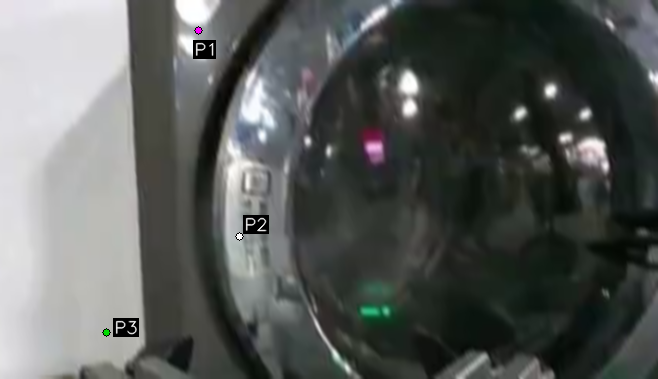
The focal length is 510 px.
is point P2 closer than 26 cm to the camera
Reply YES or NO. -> NO
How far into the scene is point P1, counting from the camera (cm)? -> 47.3 cm
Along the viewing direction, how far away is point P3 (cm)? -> 118.8 cm
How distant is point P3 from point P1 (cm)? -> 97.3 cm
